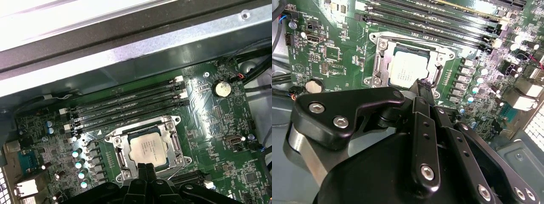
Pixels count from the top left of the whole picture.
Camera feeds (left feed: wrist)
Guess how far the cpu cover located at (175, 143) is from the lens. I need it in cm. 21.4 cm.
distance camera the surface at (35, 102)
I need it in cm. 16.9 cm.
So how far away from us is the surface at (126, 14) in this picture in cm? 6.9 cm.
